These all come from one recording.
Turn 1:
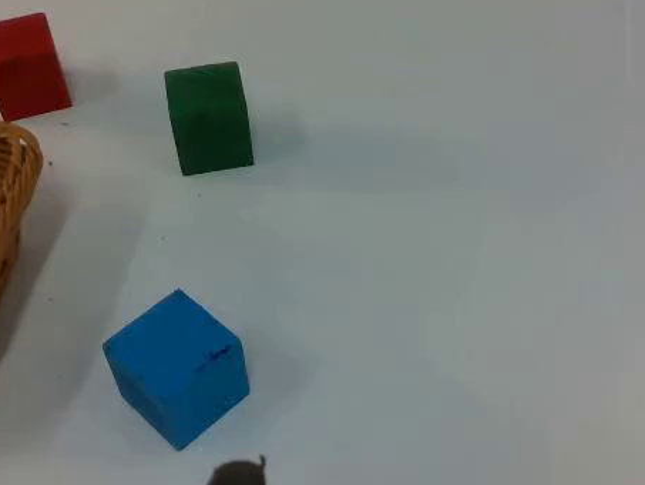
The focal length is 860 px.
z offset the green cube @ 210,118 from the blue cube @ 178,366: 0.131 metres.
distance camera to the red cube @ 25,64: 0.587 metres.
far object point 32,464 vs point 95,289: Point 95,289.
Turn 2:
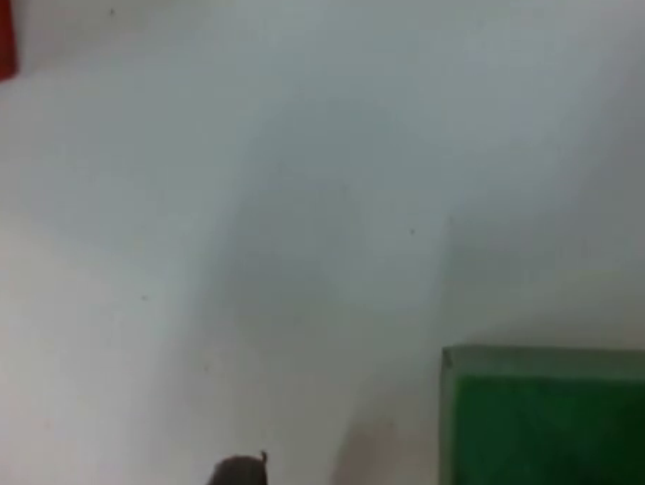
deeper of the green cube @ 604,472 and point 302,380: Point 302,380.
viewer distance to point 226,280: 0.141 metres.
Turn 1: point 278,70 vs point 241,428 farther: Point 278,70.
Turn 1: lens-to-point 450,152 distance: 0.583 metres.
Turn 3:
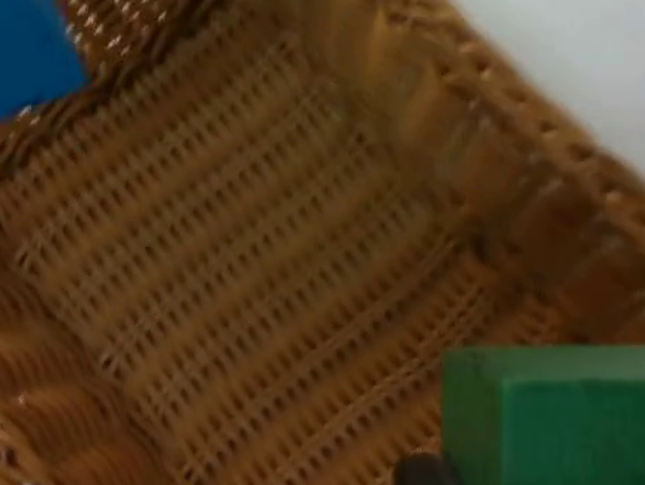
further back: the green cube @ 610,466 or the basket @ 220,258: The basket.
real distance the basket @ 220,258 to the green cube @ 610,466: 0.235 metres.
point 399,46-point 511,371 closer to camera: Point 511,371.
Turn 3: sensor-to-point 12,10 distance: 0.155 metres.
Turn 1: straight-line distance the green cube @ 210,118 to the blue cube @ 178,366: 0.189 metres.
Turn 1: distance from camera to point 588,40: 0.660 metres.
